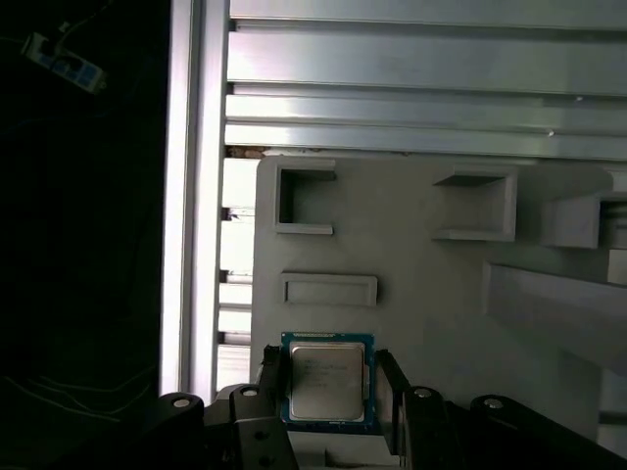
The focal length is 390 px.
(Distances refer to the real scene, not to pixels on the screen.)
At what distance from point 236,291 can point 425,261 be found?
0.12 m

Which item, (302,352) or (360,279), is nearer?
(302,352)

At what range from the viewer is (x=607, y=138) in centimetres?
23.9

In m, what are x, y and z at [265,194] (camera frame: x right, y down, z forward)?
(-0.028, -0.030, 0.240)

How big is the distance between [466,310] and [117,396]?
1178mm

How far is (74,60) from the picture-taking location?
1081 mm

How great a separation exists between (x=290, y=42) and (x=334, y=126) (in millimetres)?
60

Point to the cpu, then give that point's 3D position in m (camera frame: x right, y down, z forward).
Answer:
(327, 381), at (0.006, 0.055, 0.154)

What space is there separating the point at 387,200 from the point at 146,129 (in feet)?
3.40

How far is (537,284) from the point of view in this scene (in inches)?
7.05

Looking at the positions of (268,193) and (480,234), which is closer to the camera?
(480,234)

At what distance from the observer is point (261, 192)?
0.24 meters

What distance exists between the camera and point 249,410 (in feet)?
0.34

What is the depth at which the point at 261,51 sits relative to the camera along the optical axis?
0.24 meters

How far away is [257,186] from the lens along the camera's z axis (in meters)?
0.24

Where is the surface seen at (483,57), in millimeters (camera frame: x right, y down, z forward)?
(107, -115, 240)

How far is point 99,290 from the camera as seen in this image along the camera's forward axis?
3.641ft

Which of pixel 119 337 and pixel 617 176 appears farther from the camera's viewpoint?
pixel 119 337
